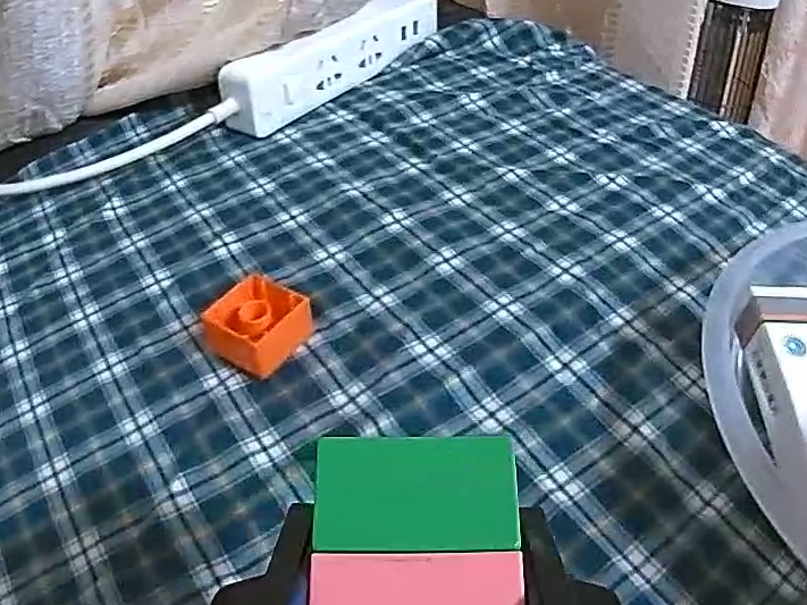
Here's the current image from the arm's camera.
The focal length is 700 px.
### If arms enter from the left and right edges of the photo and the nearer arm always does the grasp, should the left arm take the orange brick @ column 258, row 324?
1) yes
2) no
1)

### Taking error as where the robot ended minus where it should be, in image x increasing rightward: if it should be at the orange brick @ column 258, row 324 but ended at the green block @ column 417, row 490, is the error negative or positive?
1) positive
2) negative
1)

